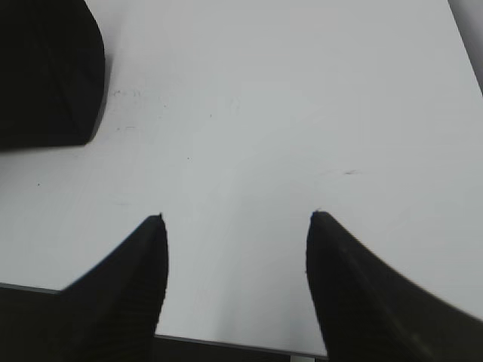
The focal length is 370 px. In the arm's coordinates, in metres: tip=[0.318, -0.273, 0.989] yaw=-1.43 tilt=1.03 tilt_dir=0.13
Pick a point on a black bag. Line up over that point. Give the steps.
Black bag: at (53, 60)
Going straight down, the gripper lands at: (231, 355)
Gap right in the image ≈ -0.166 m
Gap up in the image ≈ 0.235 m
Image right, in the arm's axes = (cos(yaw), sin(yaw)) = (cos(-1.43), sin(-1.43)) = (0.140, -0.990)
Image up, in the arm's axes = (-sin(yaw), cos(yaw)) = (0.990, 0.140)
Move = gap right × image right + gap up × image up = -0.166 × (0.140, -0.990) + 0.235 × (0.990, 0.140) = (0.209, 0.197) m
Target = tip + move = (0.318, -0.273) + (0.209, 0.197) = (0.527, -0.076) m
Length of the move = √(0.209² + 0.197²) = 0.287 m
Already lined up (within 0.02 m)? 0.287 ≥ 0.02, so no
